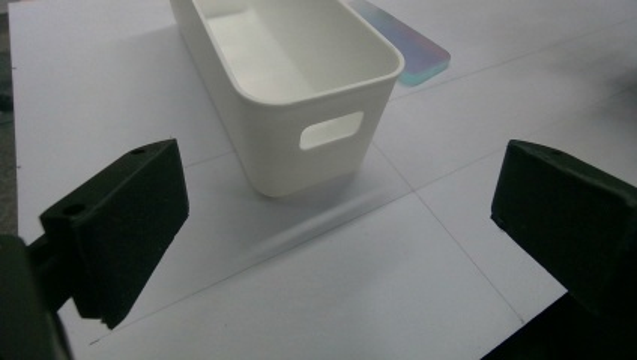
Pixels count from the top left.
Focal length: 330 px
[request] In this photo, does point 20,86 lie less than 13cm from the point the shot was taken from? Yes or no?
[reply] No
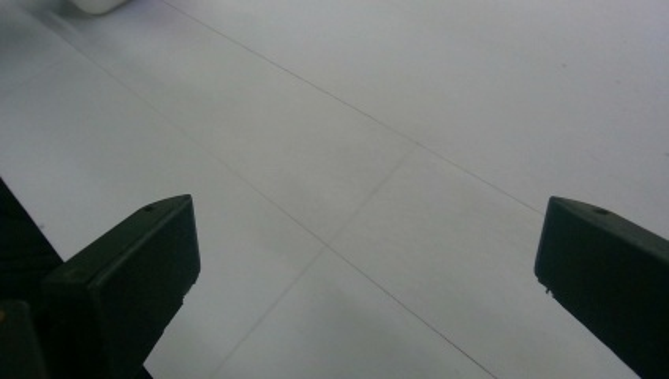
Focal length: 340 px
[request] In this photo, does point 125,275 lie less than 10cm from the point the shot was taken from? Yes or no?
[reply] Yes
